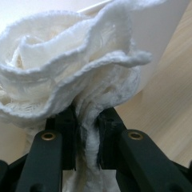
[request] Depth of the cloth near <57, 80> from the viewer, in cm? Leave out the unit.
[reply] 8
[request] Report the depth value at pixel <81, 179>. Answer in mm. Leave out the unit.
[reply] 92
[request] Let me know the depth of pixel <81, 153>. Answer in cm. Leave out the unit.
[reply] 9
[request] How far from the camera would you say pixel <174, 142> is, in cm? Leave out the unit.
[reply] 21
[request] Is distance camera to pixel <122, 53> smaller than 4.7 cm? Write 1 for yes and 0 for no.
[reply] 0
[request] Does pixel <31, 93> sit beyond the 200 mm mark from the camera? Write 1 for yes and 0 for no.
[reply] 0
